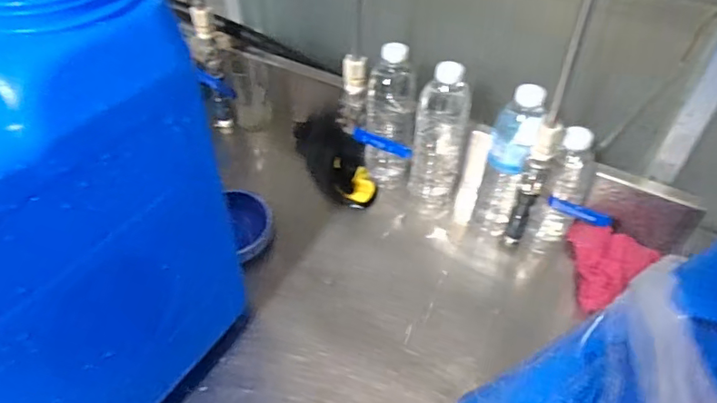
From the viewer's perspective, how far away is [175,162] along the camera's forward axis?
0.430 meters

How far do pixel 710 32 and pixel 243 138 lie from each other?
0.651m

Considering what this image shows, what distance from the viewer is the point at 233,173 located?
90.0cm

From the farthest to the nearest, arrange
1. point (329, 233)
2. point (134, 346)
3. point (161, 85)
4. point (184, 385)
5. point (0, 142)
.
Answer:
point (329, 233) → point (184, 385) → point (134, 346) → point (161, 85) → point (0, 142)

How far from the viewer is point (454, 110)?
68.3 centimetres

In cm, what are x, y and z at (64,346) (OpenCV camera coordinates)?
(-21.5, 10.6, 38.7)

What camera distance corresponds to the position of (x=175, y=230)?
0.454 meters

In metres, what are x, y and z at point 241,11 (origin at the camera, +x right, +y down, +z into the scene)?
(-0.200, -0.325, 0.908)

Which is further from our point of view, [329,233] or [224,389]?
[329,233]

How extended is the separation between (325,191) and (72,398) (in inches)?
17.55

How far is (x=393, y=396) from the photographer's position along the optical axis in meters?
0.582

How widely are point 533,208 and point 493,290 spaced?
155mm

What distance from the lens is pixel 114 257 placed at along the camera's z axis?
1.315 feet

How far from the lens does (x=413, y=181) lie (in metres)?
0.775

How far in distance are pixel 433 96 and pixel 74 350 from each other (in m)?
0.472

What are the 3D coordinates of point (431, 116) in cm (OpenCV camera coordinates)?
(9.5, -11.2, 70.1)

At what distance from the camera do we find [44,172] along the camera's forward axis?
1.106 ft

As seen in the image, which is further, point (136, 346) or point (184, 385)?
point (184, 385)

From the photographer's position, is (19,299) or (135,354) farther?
(135,354)

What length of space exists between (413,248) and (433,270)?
0.045 metres

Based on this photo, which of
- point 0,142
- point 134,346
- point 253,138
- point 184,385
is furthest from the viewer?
point 253,138

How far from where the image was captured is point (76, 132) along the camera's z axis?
348 millimetres

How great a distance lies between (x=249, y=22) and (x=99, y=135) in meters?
0.615
